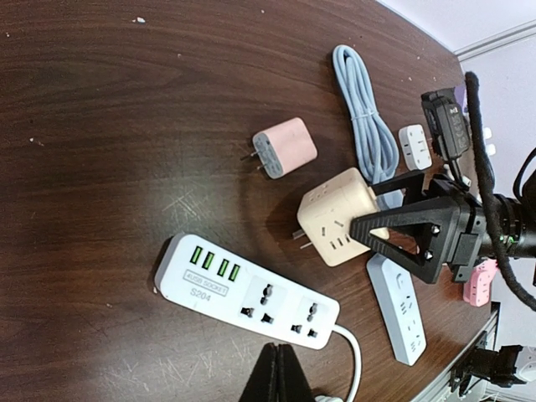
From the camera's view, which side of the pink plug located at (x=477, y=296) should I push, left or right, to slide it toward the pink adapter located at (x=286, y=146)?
right

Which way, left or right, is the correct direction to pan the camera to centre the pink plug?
right

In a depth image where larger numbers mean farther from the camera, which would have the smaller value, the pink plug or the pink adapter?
the pink adapter

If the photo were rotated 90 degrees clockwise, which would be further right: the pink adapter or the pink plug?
the pink adapter

